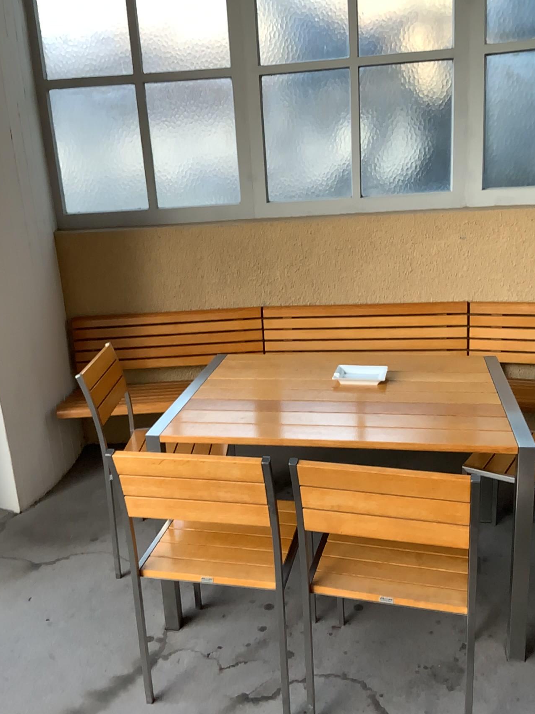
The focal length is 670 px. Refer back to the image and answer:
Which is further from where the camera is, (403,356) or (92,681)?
(403,356)

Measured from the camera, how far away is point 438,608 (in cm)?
177

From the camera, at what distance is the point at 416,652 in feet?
7.22

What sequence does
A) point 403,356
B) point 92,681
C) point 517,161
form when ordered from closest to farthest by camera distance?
point 92,681, point 403,356, point 517,161

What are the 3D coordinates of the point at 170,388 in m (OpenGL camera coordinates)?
(-0.52, -0.17, -3.64)

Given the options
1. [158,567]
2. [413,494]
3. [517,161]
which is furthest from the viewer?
[517,161]

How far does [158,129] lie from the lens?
364 centimetres

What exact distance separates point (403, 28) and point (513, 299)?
148 cm

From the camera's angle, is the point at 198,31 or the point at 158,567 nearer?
the point at 158,567

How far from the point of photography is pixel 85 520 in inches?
124

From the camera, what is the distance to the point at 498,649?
7.18ft

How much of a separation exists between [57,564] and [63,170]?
210cm

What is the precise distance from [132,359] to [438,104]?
211 centimetres

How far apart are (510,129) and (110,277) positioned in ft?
7.29

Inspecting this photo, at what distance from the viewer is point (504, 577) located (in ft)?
7.61

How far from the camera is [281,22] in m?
3.43

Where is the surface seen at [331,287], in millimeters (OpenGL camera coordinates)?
(344, 378, -3622)

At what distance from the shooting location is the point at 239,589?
2.54 meters

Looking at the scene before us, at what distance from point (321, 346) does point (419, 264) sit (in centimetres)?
67

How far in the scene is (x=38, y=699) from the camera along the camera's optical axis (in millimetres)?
2115

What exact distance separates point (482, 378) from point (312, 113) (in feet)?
5.96

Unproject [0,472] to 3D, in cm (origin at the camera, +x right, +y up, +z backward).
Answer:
(-126, -55, -318)

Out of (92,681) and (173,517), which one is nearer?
(173,517)
